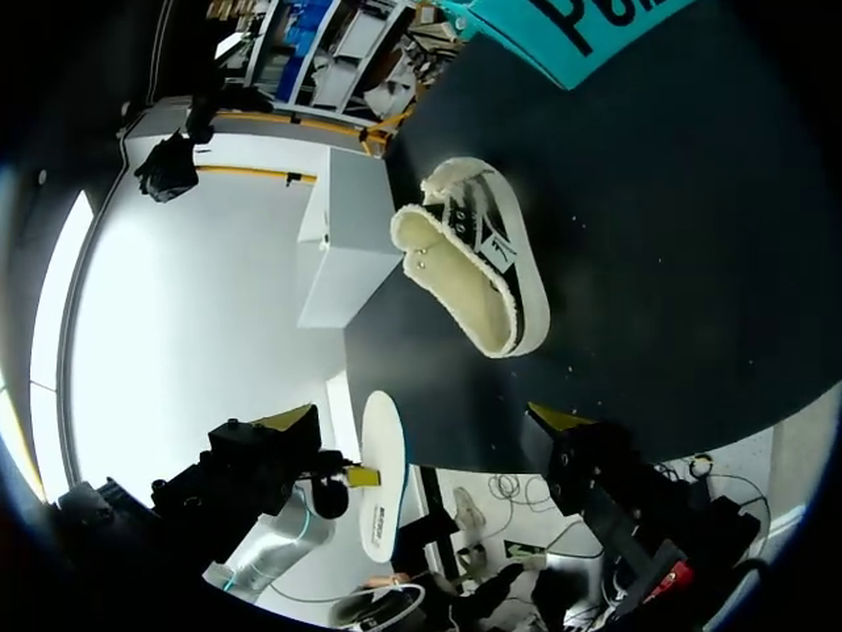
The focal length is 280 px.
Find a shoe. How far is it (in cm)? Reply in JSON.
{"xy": [463, 240], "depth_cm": 23.5}
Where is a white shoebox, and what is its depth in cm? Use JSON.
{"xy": [346, 256], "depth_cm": 45.7}
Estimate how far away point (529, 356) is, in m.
0.277
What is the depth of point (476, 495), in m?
1.289
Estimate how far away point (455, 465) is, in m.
0.370
